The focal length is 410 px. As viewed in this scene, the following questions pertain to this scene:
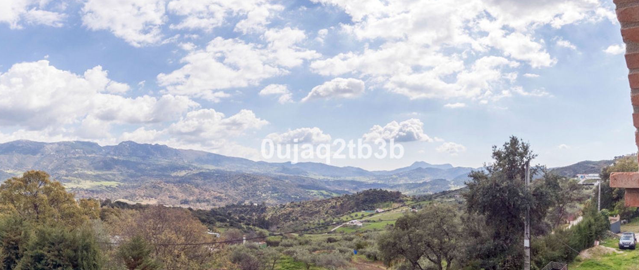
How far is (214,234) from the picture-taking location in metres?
37.4

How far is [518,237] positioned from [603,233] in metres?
14.3

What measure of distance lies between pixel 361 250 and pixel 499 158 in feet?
97.0

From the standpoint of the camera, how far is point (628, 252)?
24271 millimetres

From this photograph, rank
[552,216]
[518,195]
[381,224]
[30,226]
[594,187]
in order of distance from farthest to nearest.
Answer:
[381,224] → [594,187] → [552,216] → [30,226] → [518,195]

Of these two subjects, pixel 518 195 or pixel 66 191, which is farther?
pixel 66 191

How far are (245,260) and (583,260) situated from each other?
24.1m

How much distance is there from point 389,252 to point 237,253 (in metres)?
15.7

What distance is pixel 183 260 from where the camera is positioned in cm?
2264

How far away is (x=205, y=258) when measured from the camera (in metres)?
23.8

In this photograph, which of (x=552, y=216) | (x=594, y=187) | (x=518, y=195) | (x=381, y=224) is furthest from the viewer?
(x=381, y=224)

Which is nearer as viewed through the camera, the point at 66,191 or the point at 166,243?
the point at 166,243

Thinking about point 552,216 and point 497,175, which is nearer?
point 497,175

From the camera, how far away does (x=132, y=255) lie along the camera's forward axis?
1925 cm

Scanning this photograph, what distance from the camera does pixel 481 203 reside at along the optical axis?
19501 mm

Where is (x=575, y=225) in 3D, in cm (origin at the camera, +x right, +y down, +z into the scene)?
(1730, 612, 2665)

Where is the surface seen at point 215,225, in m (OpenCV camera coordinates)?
(-16.68, 14.64, 65.43)

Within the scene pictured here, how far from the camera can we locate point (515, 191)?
18.8 meters

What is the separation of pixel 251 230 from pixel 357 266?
32.5 m

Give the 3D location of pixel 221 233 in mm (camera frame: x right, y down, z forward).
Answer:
(-11941, 12069, 49876)

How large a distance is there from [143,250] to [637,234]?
33624mm

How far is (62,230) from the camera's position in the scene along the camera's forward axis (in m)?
20.7

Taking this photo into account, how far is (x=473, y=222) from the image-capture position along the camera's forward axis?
69.5 feet
